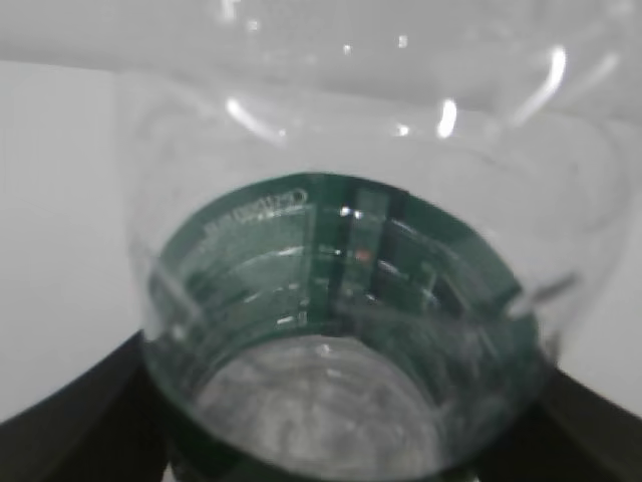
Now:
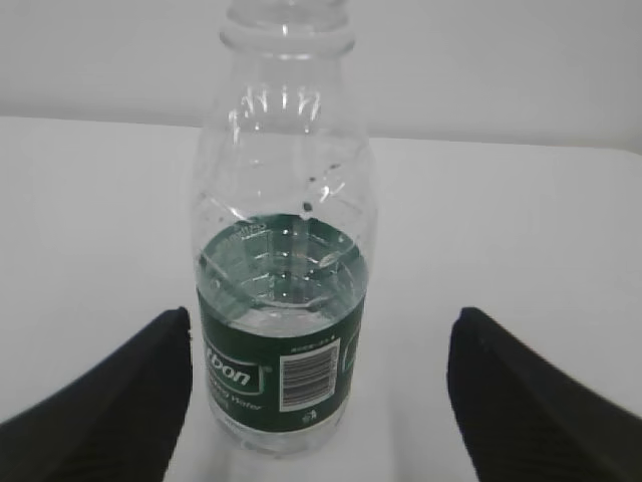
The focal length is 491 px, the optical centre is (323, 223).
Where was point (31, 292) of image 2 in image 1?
out of view
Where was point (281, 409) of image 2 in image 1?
out of view
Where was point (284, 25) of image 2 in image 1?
out of view
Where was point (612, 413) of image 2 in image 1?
on the gripper
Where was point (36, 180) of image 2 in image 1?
out of view
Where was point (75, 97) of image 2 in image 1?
[34, 31]
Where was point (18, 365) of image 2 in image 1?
out of view
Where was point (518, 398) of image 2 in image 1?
on the gripper
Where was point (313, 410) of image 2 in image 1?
out of view
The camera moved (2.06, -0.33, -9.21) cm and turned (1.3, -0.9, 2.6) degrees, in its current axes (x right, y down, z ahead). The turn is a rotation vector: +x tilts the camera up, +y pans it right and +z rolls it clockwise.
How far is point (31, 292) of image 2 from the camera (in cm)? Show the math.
Same point in image 1: out of view, so can't triangulate
Estimated depth ≈ 26.2 cm
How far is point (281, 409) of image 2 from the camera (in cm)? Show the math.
Same point in image 1: out of view, so can't triangulate
Estimated depth ≈ 17.4 cm
